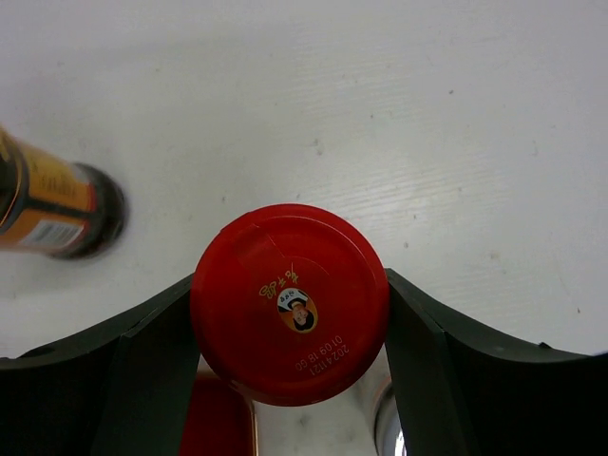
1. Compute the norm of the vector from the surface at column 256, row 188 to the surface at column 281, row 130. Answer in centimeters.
4.6 cm
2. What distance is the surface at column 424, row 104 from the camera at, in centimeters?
27.1 cm
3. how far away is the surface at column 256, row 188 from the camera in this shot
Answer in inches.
10.5 in
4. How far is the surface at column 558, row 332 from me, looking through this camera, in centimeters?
25.1 cm
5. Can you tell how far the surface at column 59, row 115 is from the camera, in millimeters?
274 mm
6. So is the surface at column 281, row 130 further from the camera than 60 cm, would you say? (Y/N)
N
